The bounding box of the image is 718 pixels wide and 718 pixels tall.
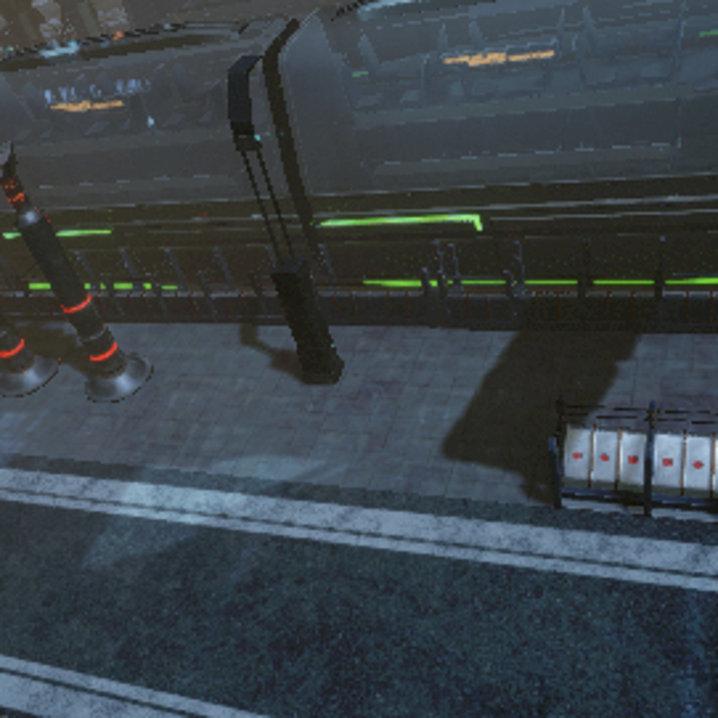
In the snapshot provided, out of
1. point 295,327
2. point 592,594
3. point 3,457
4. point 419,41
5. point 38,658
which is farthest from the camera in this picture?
point 419,41

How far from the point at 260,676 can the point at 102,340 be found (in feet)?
25.4

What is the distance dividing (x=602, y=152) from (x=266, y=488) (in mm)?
7936

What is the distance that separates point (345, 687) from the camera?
1083cm

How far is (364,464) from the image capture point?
13774mm

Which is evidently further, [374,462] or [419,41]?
[419,41]

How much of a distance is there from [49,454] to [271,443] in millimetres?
4537

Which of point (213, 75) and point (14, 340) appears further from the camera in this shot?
point (213, 75)

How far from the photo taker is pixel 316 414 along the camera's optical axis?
15.0 metres

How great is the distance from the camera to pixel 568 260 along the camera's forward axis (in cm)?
1611

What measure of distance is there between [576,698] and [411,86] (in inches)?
450

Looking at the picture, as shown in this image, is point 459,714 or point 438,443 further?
point 438,443

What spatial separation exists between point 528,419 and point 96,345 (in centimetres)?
828

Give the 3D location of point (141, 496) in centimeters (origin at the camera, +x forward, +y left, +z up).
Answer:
(1436, 378, -240)

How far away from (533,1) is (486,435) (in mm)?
7807

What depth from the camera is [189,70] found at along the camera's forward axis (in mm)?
23454

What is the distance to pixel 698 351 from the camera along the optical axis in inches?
553

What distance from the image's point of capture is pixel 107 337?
1632 cm

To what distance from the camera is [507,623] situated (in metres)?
11.0

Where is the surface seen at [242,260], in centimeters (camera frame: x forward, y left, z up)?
(1850, 259, 210)

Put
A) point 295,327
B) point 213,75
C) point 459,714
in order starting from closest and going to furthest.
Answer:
point 459,714
point 295,327
point 213,75

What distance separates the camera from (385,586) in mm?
11878

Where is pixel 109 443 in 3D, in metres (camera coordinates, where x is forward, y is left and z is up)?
(15.63, 4.70, -1.61)
